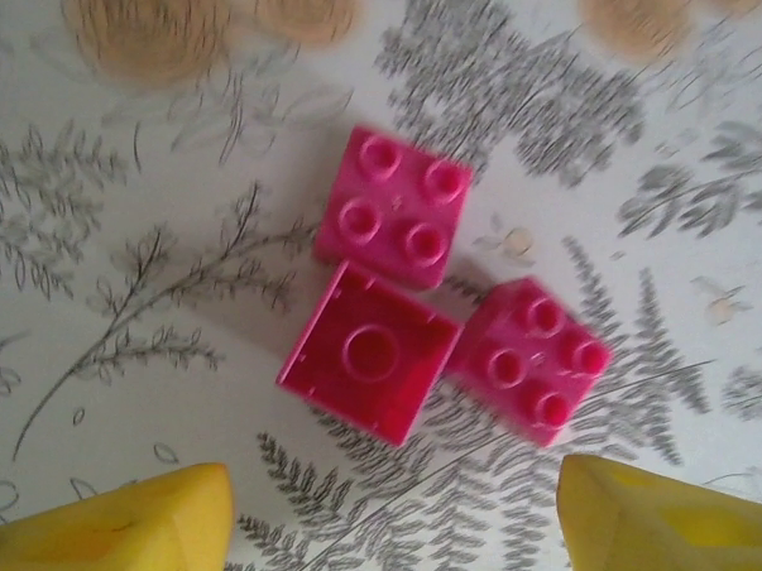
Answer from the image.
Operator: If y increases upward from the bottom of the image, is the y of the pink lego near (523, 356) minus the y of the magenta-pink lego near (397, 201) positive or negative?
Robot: negative
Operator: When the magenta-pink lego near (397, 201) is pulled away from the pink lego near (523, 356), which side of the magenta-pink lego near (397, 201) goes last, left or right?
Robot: right
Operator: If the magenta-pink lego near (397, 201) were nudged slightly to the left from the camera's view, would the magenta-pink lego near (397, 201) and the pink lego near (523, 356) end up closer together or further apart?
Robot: further apart
